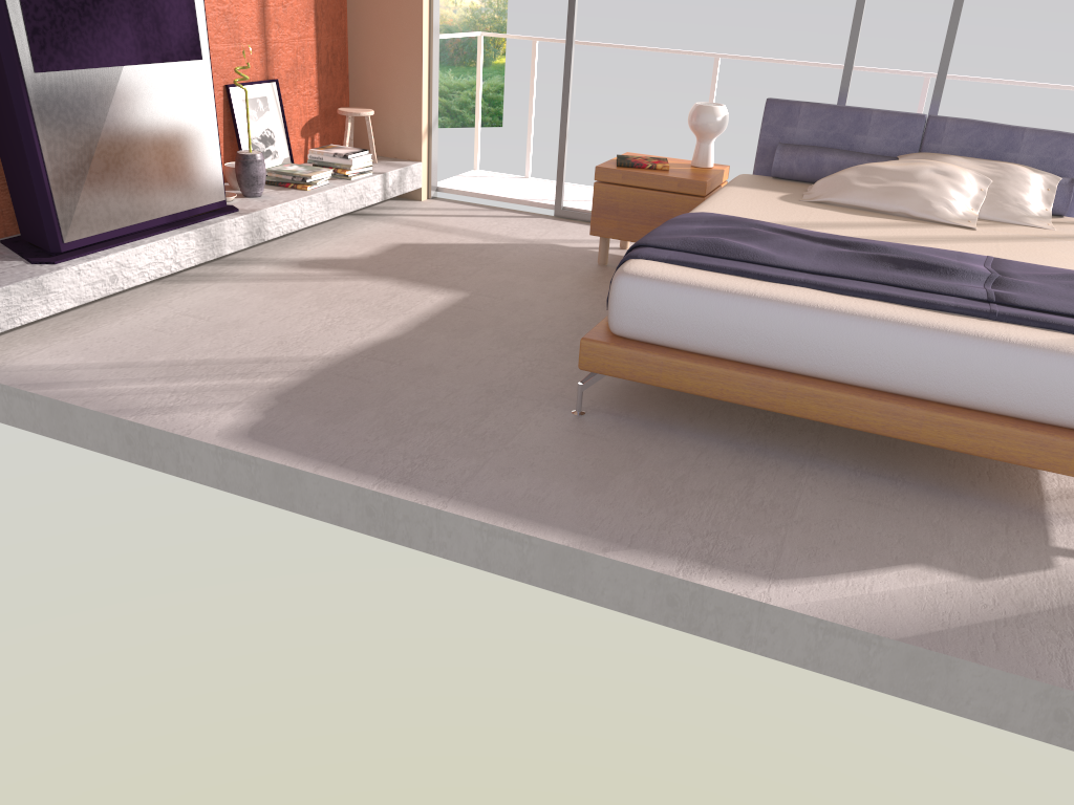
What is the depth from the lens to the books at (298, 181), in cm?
558.5
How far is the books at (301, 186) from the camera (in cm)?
558.0
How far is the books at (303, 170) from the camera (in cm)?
556.5
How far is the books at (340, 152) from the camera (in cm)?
586.8
